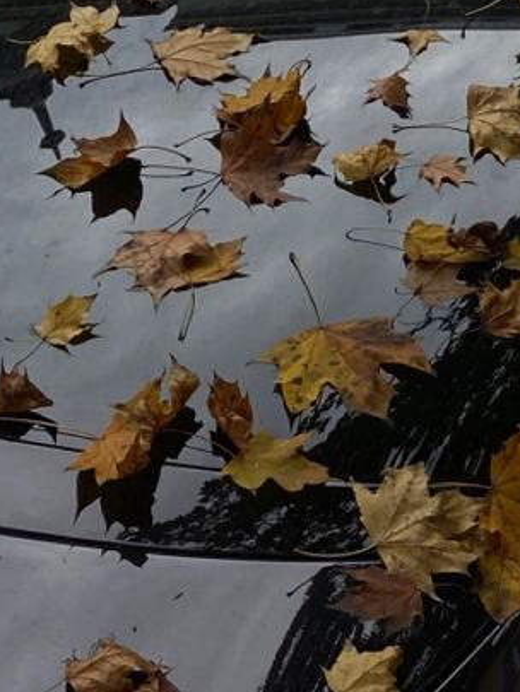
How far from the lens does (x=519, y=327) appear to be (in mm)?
1933

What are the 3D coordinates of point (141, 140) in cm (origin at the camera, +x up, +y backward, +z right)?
(23, -220, -14)

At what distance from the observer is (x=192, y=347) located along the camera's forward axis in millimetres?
1966

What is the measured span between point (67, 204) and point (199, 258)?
197 mm

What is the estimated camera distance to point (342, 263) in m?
2.02

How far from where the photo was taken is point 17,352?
6.54ft

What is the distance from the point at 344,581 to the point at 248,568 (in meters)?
0.09

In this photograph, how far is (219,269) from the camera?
6.65 feet

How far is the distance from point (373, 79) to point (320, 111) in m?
0.08

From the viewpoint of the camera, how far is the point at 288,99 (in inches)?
85.8

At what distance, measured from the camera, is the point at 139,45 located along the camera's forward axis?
2320 millimetres

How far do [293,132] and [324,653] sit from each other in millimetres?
725

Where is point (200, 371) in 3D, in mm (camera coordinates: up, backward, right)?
(-26, -1929, -59)

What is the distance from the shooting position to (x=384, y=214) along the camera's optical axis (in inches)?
81.0

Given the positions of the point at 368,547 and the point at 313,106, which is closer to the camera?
the point at 368,547

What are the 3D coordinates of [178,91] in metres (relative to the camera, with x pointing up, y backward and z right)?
(0.30, -2.26, -0.10)

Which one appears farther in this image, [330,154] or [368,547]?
[330,154]

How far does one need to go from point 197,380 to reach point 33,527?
23cm

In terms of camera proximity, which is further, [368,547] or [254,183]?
[254,183]

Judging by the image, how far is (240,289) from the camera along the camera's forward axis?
201 centimetres

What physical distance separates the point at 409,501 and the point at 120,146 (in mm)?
629
